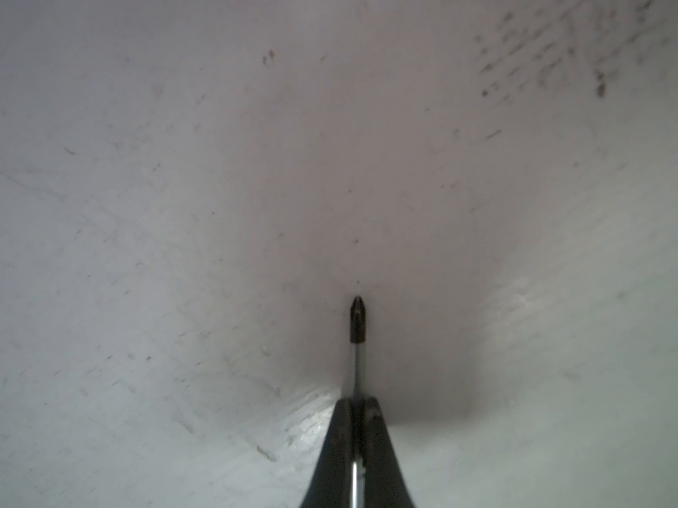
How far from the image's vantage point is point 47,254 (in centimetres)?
10.4

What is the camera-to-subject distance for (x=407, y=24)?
0.073 metres

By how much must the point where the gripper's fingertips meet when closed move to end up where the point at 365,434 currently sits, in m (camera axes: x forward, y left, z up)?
(-0.017, -0.002, 0.003)

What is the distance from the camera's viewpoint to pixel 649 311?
7.4 cm

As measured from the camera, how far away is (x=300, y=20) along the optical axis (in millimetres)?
77

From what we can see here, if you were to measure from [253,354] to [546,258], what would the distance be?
9.5 centimetres

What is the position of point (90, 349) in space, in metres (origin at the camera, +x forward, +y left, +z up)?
(0.108, 0.088, -0.032)

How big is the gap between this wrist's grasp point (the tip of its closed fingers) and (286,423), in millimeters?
26

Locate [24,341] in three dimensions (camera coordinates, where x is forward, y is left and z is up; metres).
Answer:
(0.113, 0.115, -0.030)

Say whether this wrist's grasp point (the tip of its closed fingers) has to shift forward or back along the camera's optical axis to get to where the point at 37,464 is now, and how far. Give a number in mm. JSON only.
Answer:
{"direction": "forward", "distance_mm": 29}

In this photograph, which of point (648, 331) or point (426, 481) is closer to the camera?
point (648, 331)

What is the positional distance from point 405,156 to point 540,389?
0.078m

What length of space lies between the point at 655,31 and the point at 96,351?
18.9 centimetres

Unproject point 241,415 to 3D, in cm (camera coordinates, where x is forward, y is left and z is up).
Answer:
(10.4, 3.4, -5.3)

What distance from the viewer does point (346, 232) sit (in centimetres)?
8.6

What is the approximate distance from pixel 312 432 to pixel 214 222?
75mm

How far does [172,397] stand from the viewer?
10.7cm

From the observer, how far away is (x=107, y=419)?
113mm

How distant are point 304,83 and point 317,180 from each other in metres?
0.025

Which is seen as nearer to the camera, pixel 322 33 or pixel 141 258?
pixel 322 33

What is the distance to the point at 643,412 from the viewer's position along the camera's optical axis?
8.0cm

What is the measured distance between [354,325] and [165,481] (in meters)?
0.096

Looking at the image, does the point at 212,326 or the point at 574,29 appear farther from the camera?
the point at 212,326

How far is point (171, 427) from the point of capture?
0.110 m

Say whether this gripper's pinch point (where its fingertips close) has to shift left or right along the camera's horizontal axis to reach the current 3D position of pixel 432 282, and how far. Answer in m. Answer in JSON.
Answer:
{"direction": "right", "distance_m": 0.023}
